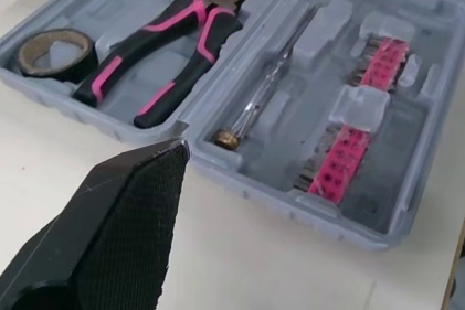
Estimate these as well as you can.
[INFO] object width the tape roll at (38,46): 1.7 in
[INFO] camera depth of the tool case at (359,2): 12.4 in
